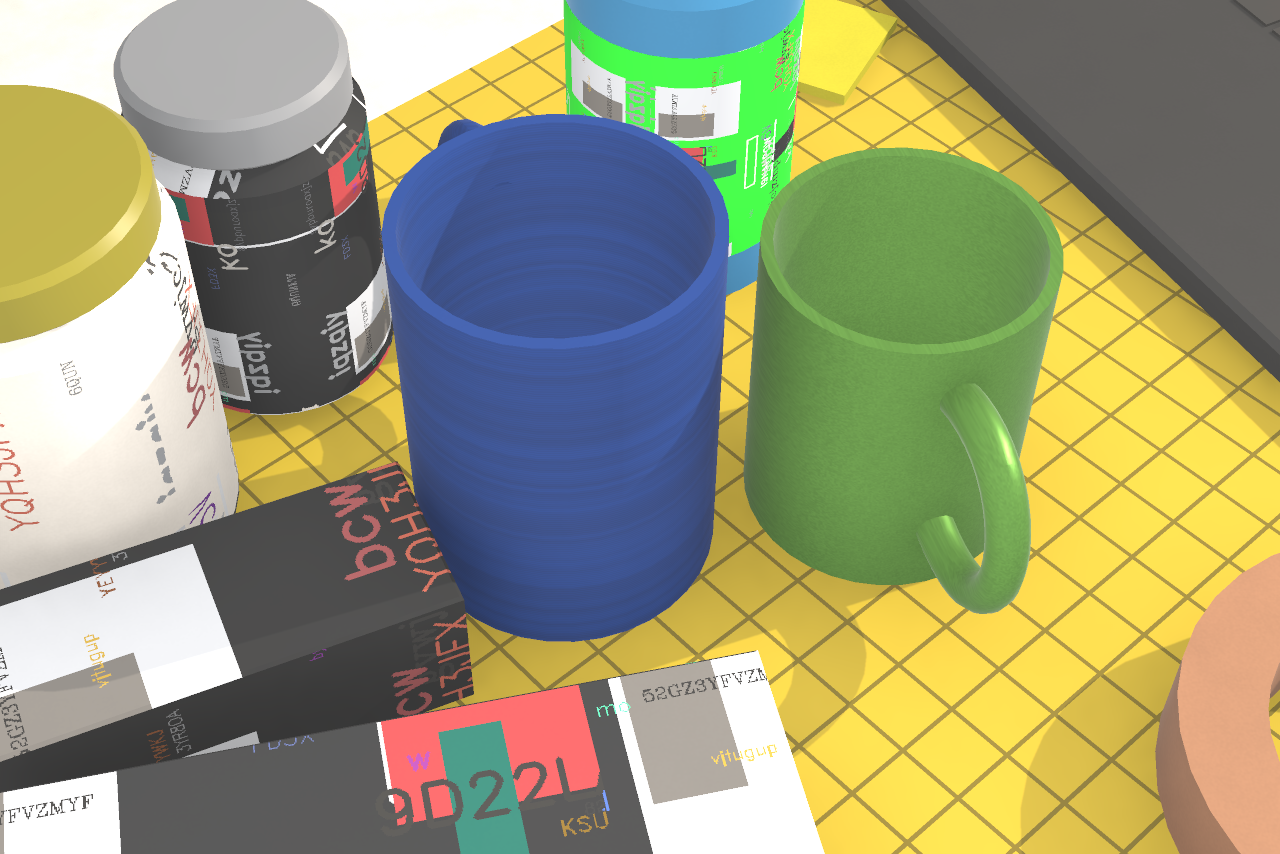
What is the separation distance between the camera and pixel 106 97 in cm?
185.2

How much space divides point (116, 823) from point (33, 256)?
0.380 feet

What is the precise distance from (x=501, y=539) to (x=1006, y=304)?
0.453ft

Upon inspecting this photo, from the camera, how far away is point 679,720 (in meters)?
0.399

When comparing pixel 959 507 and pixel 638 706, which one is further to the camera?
pixel 959 507

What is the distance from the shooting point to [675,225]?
445mm

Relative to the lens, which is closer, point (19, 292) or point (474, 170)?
point (19, 292)

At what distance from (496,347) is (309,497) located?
0.257 ft

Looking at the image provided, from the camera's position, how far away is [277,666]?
1.364ft

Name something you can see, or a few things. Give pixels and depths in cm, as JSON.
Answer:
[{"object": "mug", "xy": [897, 411], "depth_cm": 43.1}]

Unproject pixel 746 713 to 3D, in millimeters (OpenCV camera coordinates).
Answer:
(22, 60, 400)

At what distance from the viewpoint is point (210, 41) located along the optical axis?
458 mm

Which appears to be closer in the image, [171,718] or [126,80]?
[171,718]

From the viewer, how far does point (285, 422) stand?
513 mm

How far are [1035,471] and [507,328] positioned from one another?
14.3 cm

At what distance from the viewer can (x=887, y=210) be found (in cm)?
47.4

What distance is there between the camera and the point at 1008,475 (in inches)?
16.21

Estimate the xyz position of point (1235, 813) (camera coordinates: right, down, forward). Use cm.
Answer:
(12.7, 8.2, 40.8)
